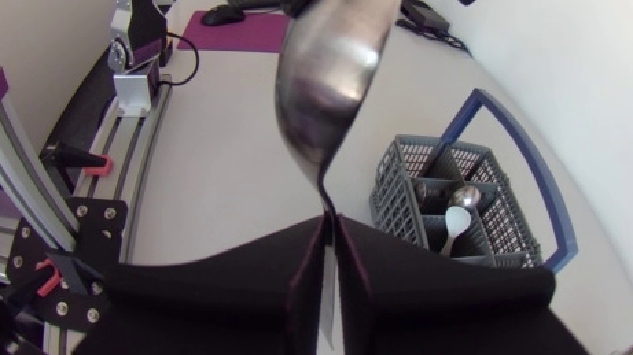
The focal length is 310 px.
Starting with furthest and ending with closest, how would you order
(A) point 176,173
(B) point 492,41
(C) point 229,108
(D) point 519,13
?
(B) point 492,41, (D) point 519,13, (C) point 229,108, (A) point 176,173

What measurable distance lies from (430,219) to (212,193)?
0.894ft

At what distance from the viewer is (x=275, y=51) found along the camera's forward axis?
0.670m

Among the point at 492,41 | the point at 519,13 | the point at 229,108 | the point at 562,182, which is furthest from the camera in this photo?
the point at 492,41

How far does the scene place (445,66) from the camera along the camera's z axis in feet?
2.673

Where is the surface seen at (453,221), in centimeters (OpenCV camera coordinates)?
(13.7, 4.7, 29.2)

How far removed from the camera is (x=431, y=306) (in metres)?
0.042

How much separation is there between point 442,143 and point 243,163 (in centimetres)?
27.5

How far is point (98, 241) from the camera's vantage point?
259mm

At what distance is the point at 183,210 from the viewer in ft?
1.230

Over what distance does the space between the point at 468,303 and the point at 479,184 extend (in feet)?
1.154

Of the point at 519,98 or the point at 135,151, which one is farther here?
the point at 519,98

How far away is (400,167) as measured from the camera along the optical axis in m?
0.329

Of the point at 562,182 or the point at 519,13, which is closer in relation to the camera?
the point at 562,182

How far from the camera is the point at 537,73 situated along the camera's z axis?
0.673 m

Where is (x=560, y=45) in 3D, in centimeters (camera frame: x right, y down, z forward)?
(64.1, -32.6, 57.6)

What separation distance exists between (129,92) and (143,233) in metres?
0.210

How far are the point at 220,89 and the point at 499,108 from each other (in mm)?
468

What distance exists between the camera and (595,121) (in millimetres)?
511

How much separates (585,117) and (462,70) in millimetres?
404

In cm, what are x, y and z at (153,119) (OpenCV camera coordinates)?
(-24.3, -7.9, 41.2)

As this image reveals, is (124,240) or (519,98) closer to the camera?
(124,240)

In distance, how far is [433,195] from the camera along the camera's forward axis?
0.348m
